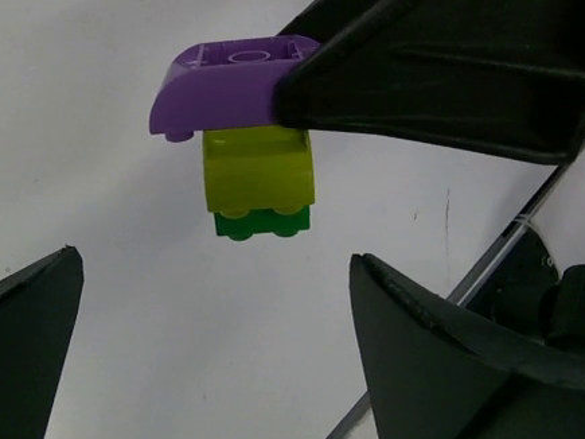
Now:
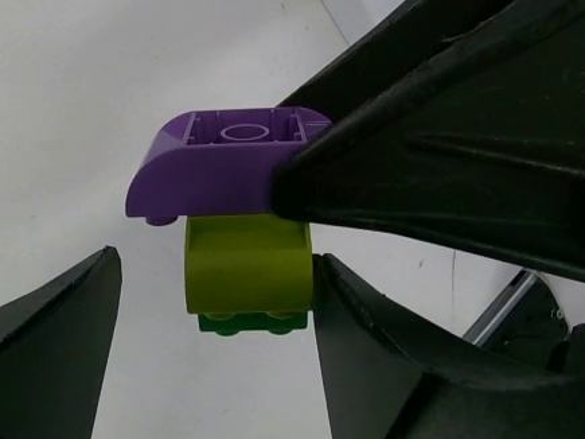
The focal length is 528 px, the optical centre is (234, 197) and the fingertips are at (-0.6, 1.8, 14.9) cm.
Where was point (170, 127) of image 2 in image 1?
[181, 59]
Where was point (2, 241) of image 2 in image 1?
[7, 205]
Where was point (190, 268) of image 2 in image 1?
[208, 175]
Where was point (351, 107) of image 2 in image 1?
[341, 26]
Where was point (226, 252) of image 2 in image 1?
[237, 159]
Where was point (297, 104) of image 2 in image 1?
[294, 32]
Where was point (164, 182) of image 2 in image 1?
[182, 101]
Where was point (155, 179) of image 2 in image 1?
[174, 99]
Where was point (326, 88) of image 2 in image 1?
[318, 15]
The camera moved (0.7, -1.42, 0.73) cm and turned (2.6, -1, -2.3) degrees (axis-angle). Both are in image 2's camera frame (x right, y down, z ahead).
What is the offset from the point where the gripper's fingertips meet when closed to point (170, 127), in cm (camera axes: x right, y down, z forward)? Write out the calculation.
In image 1: (181, 59)
Lens distortion: small
Corrected for the turn = (181, 59) rotated by (-2.6, 1, 2.3) degrees = (196, 83)
Disparity in y = 83 - 127 = -44 px
Pixels from centre = 83 - 197 = -114 px
Depth = (focal length · move down - pixels from centre · move ahead) / disparity = (528 · (-1.42) - (-114) · 0.73) / (-44) = (-749.76 - (-83.22)) / (-44) = -666.54 / (-44) = 15.1 cm
Right of the camera = (x - centre x) · depth / focal length = (170 - 234) · 15.1 / 528 = -1.8 cm
Down from the camera = (y - centre y) · depth / focal length = (127 - 197) · 15.1 / 528 = -2.0 cm
From the fingertips = (right, down, depth) - fingertips = (-1.8, -2.0, 15.1) - (-0.6, 1.8, 14.9) = (-1.2, -3.8, 0.2) cm
Between the fingers? no
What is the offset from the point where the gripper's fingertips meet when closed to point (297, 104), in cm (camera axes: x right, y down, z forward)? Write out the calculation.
In image 1: (294, 32)
Lens distortion: small
Corrected for the turn = (294, 32) rotated by (-2.6, 1, 2.3) degrees = (309, 60)
Disparity in y = 60 - 104 = -44 px
Pixels from centre = 60 - 197 = -137 px
Depth = (focal length · move down - pixels from centre · move ahead) / disparity = (528 · (-1.42) - (-137) · 0.73) / (-44) = (-749.76 - (-100.01)) / (-44) = -649.75 / (-44) = 14.8 cm
Right of the camera = (x - centre x) · depth / focal length = (297 - 234) · 14.8 / 528 = 1.8 cm
Down from the camera = (y - centre y) · depth / focal length = (104 - 197) · 14.8 / 528 = -2.6 cm
From the fingertips = (right, down, depth) - fingertips = (1.8, -2.6, 14.8) - (-0.6, 1.8, 14.9) = (2.4, -4.4, -0.1) cm
Between the fingers? no
